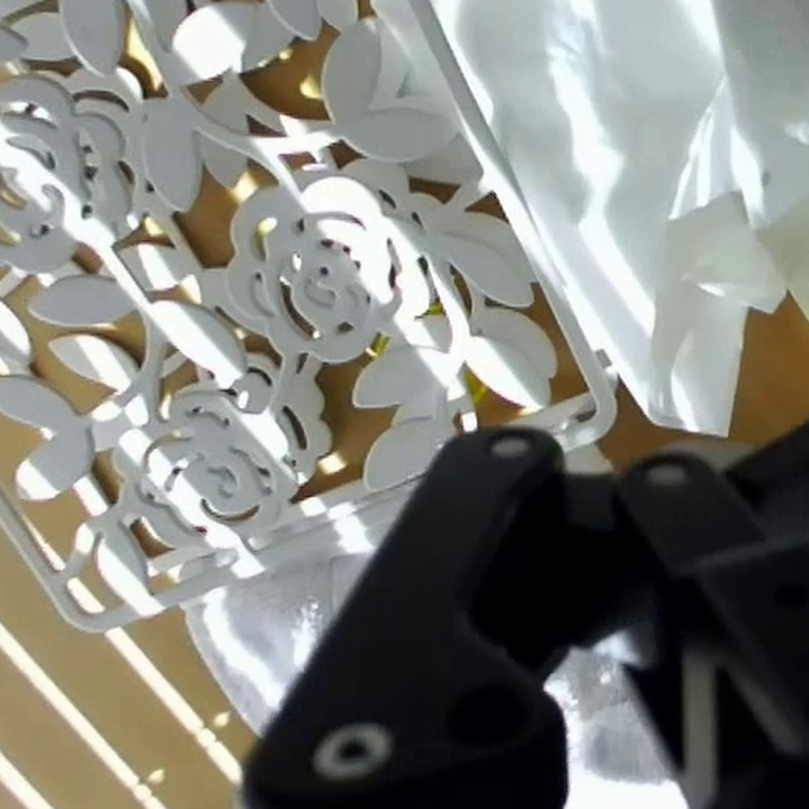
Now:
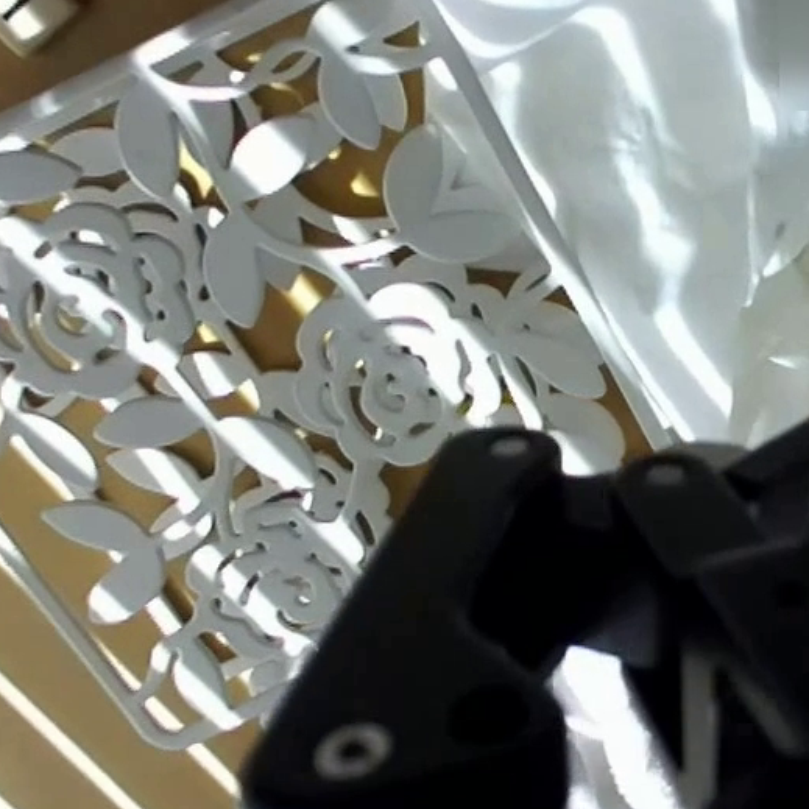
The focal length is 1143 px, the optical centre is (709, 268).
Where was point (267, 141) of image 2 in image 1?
[210, 23]
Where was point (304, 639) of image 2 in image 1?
[232, 538]
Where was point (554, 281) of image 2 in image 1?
[486, 186]
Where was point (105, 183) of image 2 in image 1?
[58, 68]
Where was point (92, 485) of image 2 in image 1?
[26, 360]
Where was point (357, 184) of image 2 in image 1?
[306, 86]
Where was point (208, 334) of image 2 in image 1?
[153, 227]
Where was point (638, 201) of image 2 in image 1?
[571, 111]
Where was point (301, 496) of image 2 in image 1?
[236, 394]
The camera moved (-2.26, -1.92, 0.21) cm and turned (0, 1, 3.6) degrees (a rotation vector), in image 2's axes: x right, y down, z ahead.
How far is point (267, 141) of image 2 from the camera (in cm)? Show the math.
In image 1: (210, 23)
Lens distortion: small
Corrected for the turn = (210, 23) rotated by (0, -1, -3.6) degrees = (172, 54)
Parallax in x = 172 - 267 = -95 px
Pixels from centre = 172 - 709 = -537 px
Depth = (focal length * move right - pixels from centre * move ahead) / parallax = (1143 * (-2.26) - (-537) * 0.21) / (-95) = (-2583.18 - (-112.77)) / (-95) = -2470.41 / (-95) = 26.0 cm
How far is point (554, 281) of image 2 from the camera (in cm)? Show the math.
In image 1: (486, 186)
Lens distortion: small
Corrected for the turn = (486, 186) rotated by (0, -1, -3.6) degrees = (460, 201)
Parallax in x = 460 - 554 = -94 px
Pixels from centre = 460 - 709 = -249 px
Depth = (focal length * move right - pixels from centre * move ahead) / parallax = (1143 * (-2.26) - (-249) * 0.21) / (-94) = (-2583.18 - (-52.29)) / (-94) = -2530.89 / (-94) = 26.9 cm
